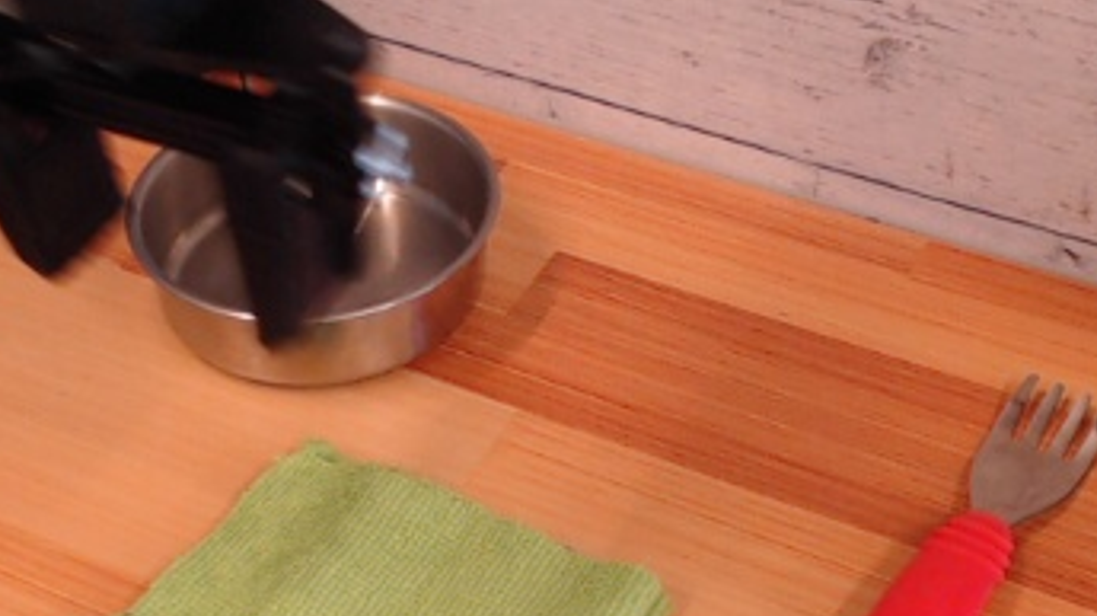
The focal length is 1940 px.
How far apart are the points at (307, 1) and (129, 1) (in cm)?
3.1
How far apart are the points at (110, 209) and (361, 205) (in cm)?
6.6
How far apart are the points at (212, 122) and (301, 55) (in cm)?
2.8
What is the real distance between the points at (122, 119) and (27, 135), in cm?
2.7
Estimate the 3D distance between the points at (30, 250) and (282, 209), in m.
0.072
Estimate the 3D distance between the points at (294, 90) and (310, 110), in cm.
0.5
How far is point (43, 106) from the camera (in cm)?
36.1
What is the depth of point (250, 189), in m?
0.335
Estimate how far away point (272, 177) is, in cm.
33.0
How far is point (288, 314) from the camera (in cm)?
35.8
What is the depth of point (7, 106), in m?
0.358
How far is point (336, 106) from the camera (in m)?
0.328
